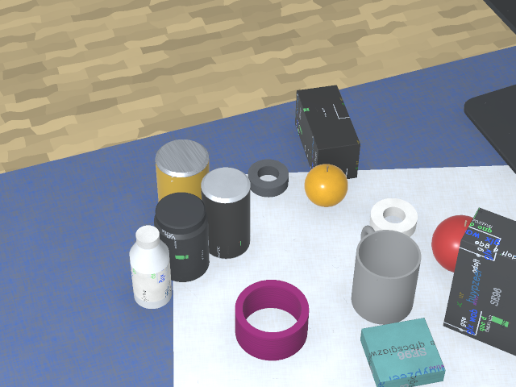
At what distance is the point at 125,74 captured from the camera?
9.957 ft

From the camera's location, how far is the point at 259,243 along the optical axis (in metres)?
1.614

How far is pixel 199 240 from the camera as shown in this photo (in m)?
1.511

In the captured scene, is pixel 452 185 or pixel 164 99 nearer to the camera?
pixel 452 185

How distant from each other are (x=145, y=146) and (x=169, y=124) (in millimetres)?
1160

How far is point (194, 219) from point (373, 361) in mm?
293

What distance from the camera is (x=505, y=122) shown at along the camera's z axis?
5.831ft

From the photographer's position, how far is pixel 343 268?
5.200 ft

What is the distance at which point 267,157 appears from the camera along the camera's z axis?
68.26 inches

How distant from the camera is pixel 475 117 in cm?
178.5

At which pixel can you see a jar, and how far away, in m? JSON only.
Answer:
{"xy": [184, 235], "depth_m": 1.494}

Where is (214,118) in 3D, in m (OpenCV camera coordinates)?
(-0.110, -0.190, 2.919)

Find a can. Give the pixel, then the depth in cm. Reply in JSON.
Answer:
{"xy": [227, 211], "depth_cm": 151.9}

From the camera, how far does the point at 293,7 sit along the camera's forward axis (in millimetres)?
3241

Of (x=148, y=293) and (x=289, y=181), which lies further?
(x=289, y=181)

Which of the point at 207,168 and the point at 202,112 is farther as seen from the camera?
the point at 202,112

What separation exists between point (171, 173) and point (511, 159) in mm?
526

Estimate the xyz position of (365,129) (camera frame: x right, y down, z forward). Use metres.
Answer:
(0.167, -0.100, 1.779)

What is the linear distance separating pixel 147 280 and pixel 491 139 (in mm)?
598
